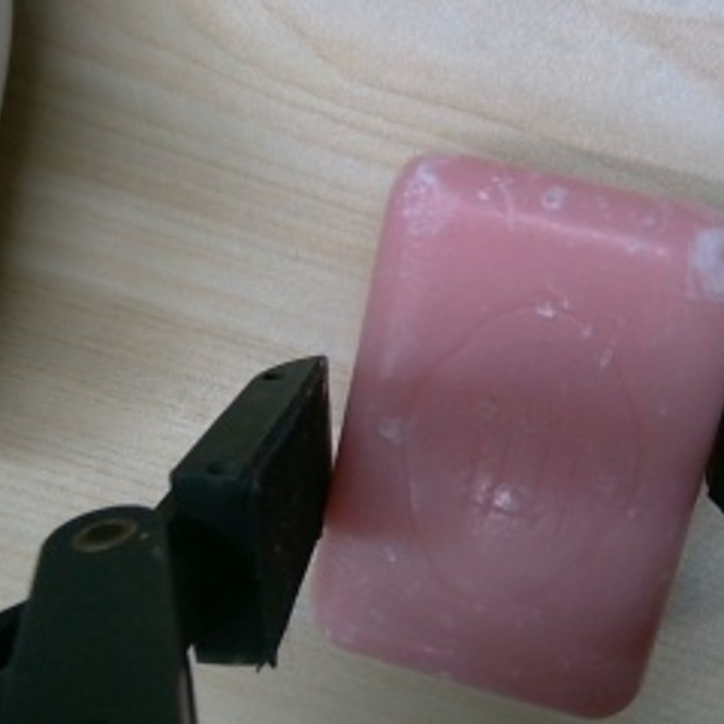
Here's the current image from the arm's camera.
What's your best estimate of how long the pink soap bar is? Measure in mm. 66 mm
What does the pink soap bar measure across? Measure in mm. 45 mm
